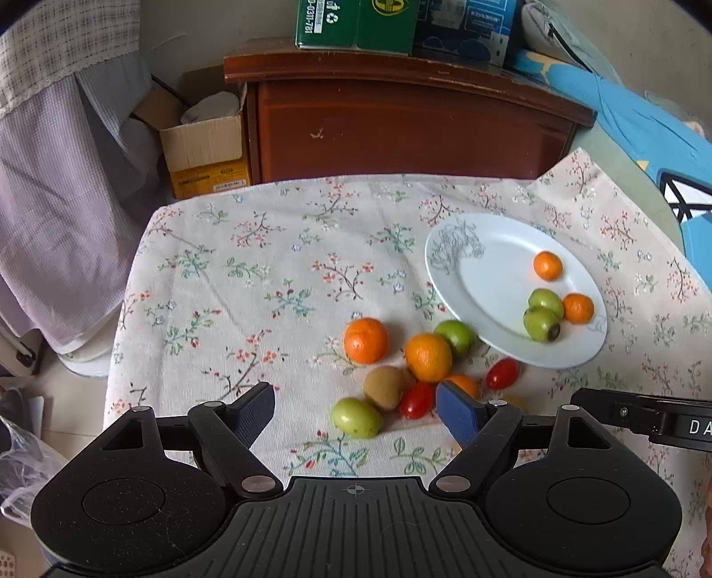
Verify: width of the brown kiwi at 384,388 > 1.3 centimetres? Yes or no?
yes
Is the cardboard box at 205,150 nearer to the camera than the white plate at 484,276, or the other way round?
Looks like the white plate.
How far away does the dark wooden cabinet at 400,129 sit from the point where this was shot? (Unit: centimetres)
Maybe 34.6 centimetres.
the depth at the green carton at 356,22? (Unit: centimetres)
Somewhere near 23.1 centimetres.
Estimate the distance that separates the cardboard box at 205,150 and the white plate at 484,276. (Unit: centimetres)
approx 41.7 centimetres
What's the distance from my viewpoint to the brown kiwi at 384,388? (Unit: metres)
It's roughly 0.205 metres from the lens.
